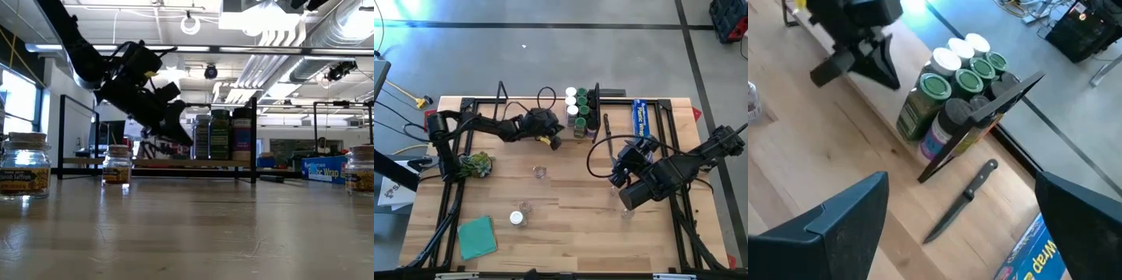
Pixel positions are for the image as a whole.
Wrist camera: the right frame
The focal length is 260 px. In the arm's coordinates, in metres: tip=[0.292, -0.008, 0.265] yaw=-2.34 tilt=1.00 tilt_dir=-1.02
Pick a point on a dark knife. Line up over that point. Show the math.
Dark knife: pixel (960, 203)
Where the gripper would land: (867, 266)
Offset right in the picture ~ 0.134 m
Offset up in the picture ~ 0.100 m
Picture right, in the arm's axes = (cos(yaw), sin(yaw)) = (cos(-2.34), sin(-2.34)) = (-0.696, -0.718)
Picture up, in the arm's axes = (-sin(yaw), cos(yaw)) = (0.718, -0.696)
Move = offset right * picture right + offset up * picture up = 0.134 * (-0.696, -0.718) + 0.100 * (0.718, -0.696) = (-0.021, -0.166) m
Goal = tip + move = (0.292, -0.008) + (-0.021, -0.166) = (0.271, -0.174) m
Distance to move = sqrt((-0.021)**2 + (-0.166)**2) = 0.167 m
Already lined up (within 0.02 m)? 0.167 >= 0.02, so no
